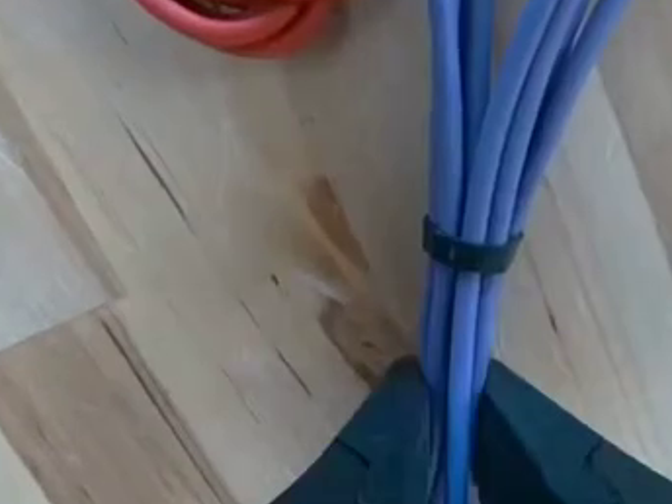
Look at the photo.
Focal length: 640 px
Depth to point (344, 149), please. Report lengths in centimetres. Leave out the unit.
8.1
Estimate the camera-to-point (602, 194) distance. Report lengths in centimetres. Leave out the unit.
7.7
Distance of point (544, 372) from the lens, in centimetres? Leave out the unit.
8.6
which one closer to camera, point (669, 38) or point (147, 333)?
point (669, 38)
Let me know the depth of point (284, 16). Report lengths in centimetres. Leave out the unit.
7.7
